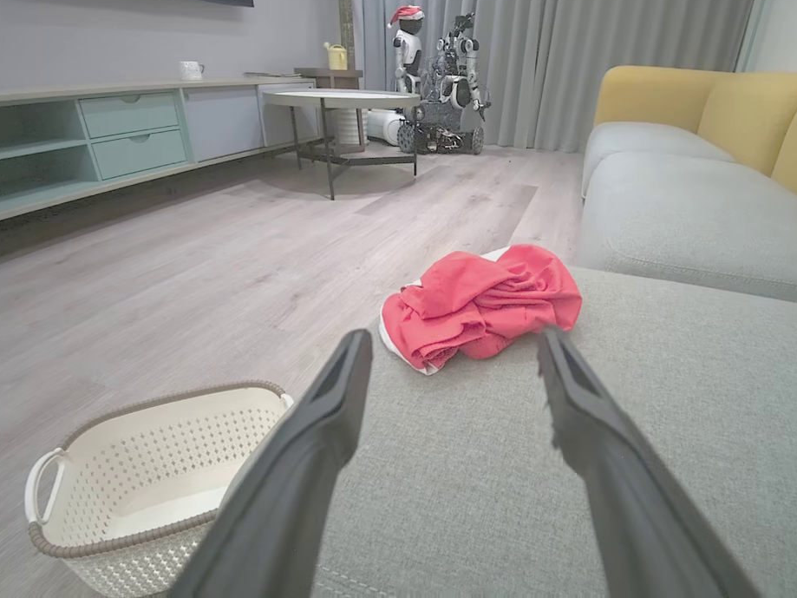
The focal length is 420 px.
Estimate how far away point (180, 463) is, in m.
0.665
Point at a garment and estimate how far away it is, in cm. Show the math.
Position in the image: (484, 299)
Edges: (382, 336), (567, 271)
Span in pixels = sqrt((567 - 382)^2 + (336 - 271)^2) = 196 px
Physical span: about 19.1 cm
Depth = focal length * physical span / span in pixels = 420 * 19.1 / 196 = 40.9 cm
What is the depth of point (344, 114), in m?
3.177
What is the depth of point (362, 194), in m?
2.162
